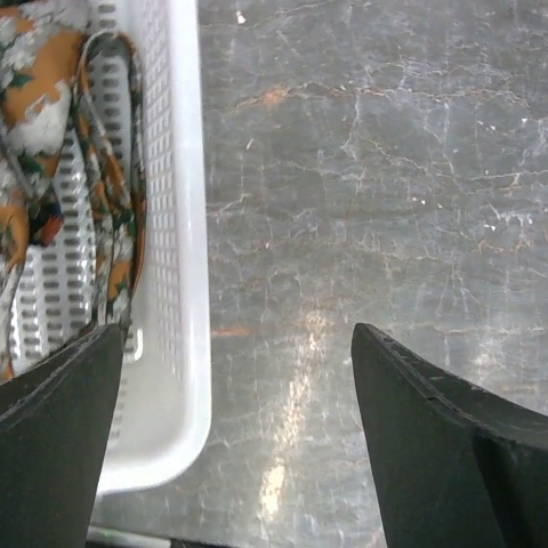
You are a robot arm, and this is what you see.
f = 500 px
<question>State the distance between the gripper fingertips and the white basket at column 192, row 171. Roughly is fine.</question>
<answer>The white basket at column 192, row 171 is 12 centimeters away.</answer>
